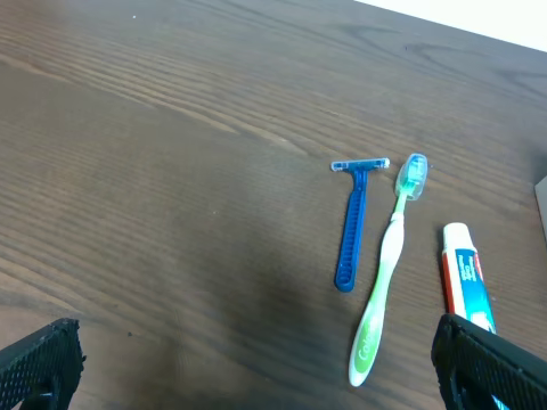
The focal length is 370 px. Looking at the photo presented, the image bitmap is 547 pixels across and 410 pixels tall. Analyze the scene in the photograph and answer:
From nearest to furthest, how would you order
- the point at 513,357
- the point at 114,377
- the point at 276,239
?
the point at 513,357 → the point at 114,377 → the point at 276,239

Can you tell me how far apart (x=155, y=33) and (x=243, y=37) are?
9.6 centimetres

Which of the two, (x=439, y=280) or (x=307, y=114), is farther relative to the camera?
(x=307, y=114)

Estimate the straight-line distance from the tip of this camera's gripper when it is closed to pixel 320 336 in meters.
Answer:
0.134

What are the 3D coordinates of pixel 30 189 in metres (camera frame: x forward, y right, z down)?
(0.241, -0.166, -0.011)

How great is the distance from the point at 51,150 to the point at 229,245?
6.03 inches

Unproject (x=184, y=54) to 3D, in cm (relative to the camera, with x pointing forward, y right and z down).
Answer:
(37.3, -9.2, -15.5)

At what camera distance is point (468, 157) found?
0.348 meters

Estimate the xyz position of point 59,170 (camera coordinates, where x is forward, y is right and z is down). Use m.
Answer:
(0.256, -0.154, -0.025)

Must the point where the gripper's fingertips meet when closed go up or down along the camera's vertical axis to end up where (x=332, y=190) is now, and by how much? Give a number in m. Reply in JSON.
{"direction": "up", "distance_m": 0.045}

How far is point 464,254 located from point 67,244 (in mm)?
254

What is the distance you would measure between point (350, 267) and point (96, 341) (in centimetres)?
15.7

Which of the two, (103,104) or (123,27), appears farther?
(123,27)

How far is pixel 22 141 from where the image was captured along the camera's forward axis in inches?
10.42

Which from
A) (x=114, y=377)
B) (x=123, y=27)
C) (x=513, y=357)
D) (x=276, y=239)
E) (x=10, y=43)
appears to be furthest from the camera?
(x=123, y=27)

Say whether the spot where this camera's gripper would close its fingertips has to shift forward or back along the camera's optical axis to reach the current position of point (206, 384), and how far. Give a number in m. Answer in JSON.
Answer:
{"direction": "forward", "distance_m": 0.095}

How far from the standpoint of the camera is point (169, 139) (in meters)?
0.294

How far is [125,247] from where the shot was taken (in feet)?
0.749

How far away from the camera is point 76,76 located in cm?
32.2

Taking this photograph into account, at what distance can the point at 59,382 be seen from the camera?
8.5 cm

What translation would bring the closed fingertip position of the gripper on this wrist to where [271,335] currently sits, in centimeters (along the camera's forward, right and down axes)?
(11.7, 0.6, 4.1)

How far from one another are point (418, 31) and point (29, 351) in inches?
21.84

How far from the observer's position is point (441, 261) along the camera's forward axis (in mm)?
269

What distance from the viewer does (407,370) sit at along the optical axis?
215mm

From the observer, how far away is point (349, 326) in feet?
0.737

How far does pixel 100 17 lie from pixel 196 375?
385 millimetres

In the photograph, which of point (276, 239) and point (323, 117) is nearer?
point (276, 239)
